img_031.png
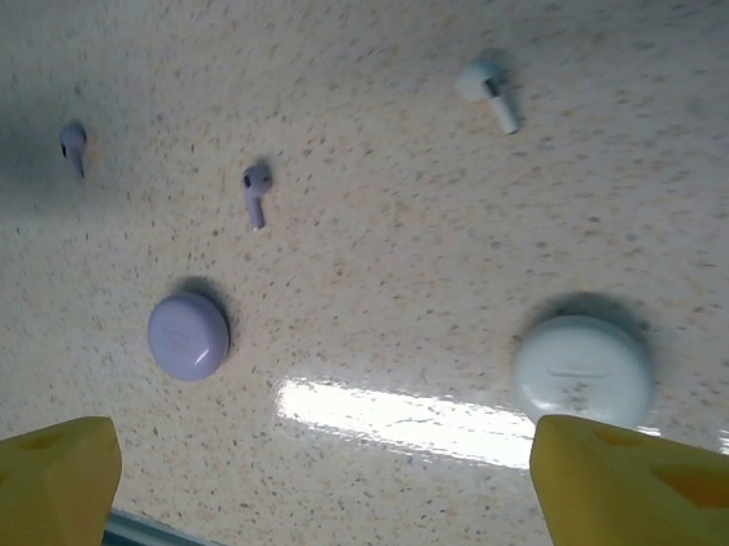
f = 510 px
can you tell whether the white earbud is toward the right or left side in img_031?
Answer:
Right
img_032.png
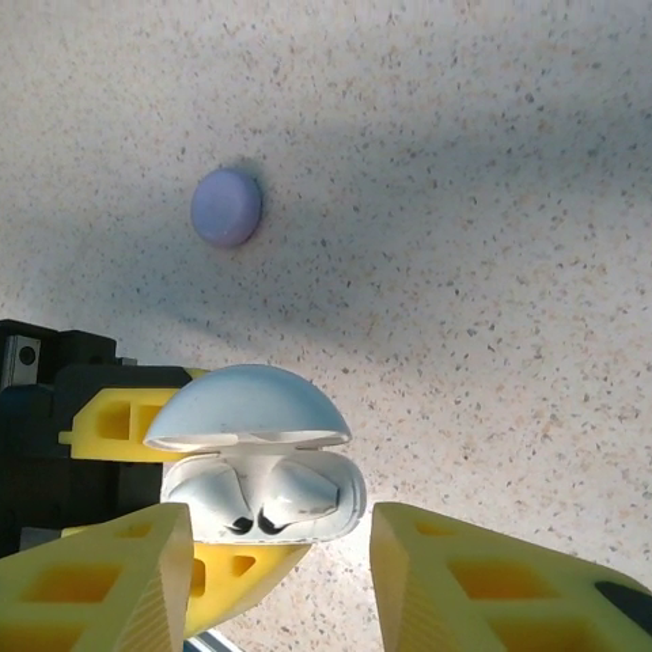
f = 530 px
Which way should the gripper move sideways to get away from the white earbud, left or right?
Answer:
Right
